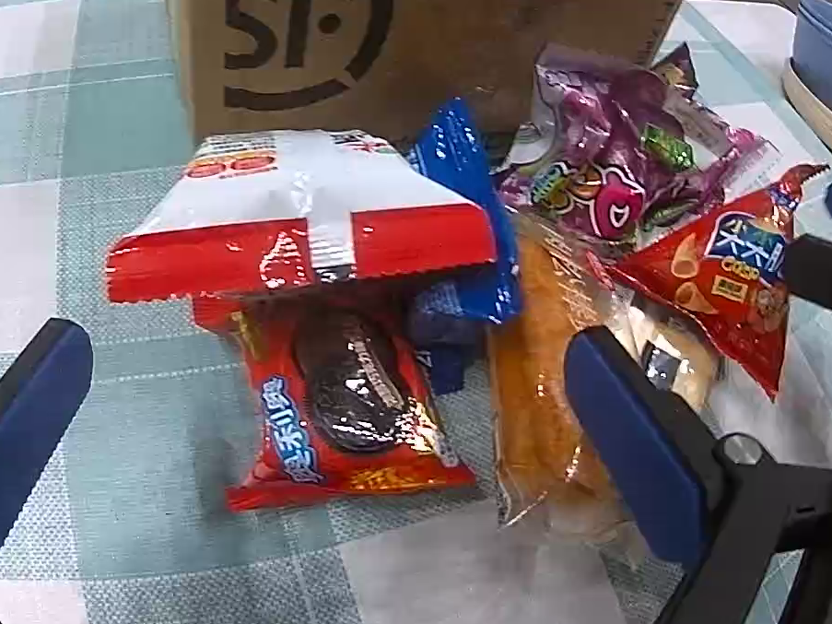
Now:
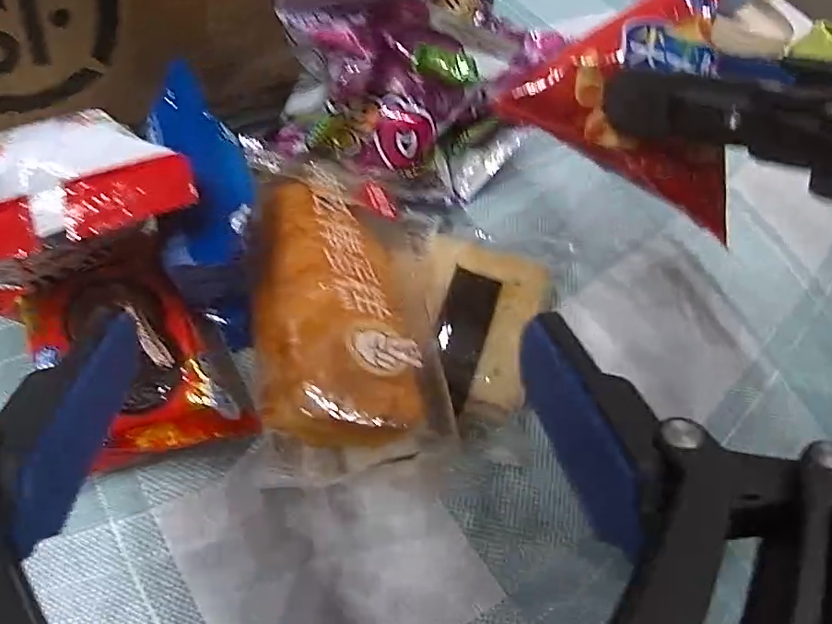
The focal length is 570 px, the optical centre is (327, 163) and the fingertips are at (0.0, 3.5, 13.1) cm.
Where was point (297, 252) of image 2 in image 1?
[542, 311]
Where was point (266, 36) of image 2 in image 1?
[503, 83]
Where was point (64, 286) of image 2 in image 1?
[290, 308]
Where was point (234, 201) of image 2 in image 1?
[506, 257]
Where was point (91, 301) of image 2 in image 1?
[322, 330]
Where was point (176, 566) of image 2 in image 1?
[355, 603]
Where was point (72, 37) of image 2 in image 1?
[334, 46]
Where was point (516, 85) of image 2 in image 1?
[716, 177]
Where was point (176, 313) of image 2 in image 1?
[407, 356]
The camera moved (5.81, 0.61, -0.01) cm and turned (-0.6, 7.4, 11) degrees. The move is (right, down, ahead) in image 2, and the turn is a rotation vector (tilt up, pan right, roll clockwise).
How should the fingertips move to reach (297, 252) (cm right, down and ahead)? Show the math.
In image 1: (542, 311)
Lens distortion: too large to triangulate
Depth: about 15.5 cm
Right of the camera = (x - centre x) * depth / focal length = (297 - 327) * 15.5 / 570 = -0.8 cm
Down from the camera = (y - centre y) * depth / focal length = (252 - 163) * 15.5 / 570 = 2.4 cm
Offset = (right, down, depth) - fingertips = (-0.8, 2.4, 15.5) - (0.0, 3.5, 13.1) = (-0.8, -1.1, 2.4) cm
Between the fingers? no
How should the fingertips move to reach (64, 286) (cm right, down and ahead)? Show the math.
In image 1: (290, 308)
Lens distortion: too large to triangulate
Depth: about 15.2 cm
Right of the camera: about -7.7 cm
Down from the camera: about 3.6 cm
Offset = (right, down, depth) - fingertips = (-7.7, 3.6, 15.2) - (0.0, 3.5, 13.1) = (-7.7, 0.1, 2.1) cm
Between the fingers? no
